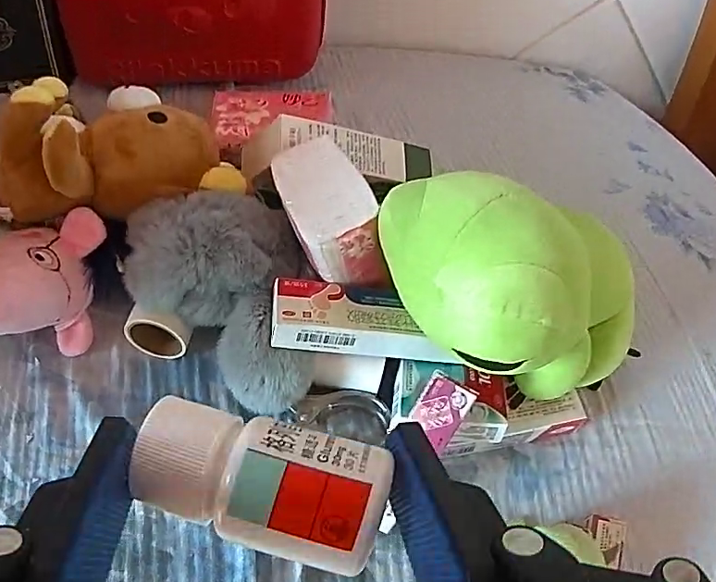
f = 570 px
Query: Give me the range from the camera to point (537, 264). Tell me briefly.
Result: From the viewpoint of this photo, point (537, 264) is 0.269 metres away.
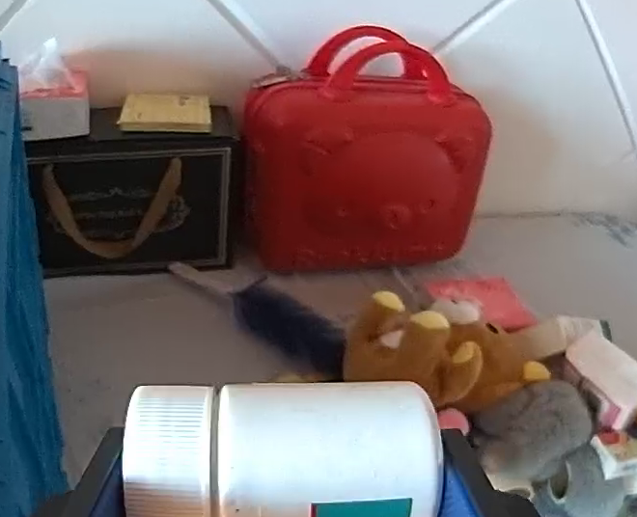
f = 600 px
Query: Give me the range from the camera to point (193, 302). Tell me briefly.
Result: From the viewpoint of this photo, point (193, 302) is 0.681 metres away.
